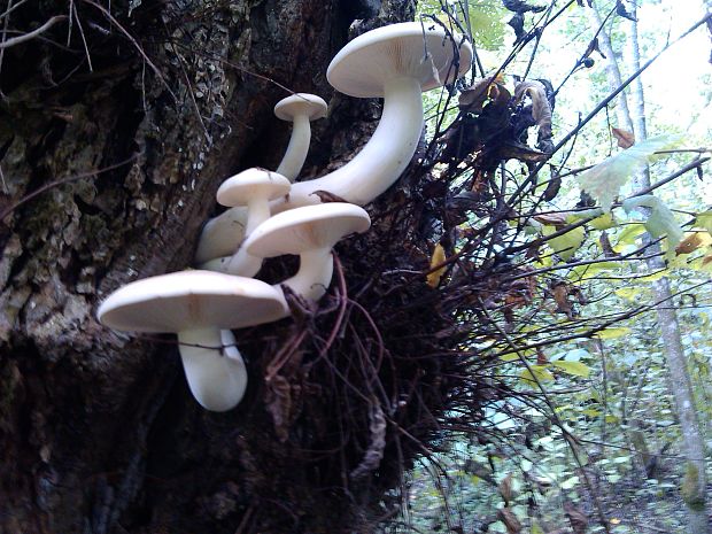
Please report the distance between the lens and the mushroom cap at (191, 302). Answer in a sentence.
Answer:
It's roughly 0.379 m from the lens.
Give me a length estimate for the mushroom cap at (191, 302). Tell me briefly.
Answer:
Around 0.090 m long.
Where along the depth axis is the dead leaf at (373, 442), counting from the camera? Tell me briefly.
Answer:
0.369 m from the camera.
